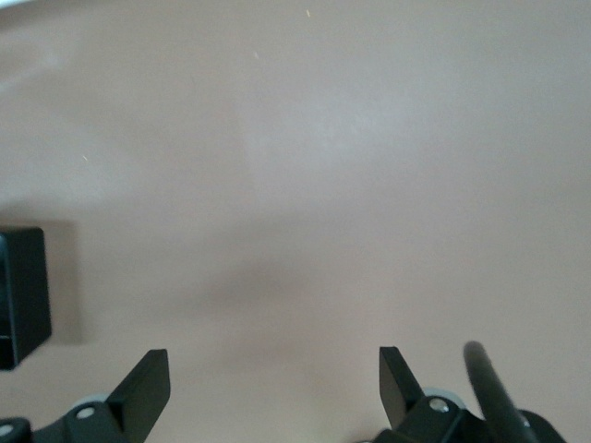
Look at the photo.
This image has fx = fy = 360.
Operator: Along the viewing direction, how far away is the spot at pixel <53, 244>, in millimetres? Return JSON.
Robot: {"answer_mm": 678}
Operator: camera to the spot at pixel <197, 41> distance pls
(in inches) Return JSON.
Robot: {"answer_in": 24.5}
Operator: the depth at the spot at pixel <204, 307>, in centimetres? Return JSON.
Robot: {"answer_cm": 69.7}
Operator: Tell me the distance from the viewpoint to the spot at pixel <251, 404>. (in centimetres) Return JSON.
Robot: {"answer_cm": 72.7}
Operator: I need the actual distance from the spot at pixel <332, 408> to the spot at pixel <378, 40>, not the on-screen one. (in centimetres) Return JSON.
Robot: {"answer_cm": 71.1}
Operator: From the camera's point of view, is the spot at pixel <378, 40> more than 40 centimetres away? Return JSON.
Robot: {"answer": true}
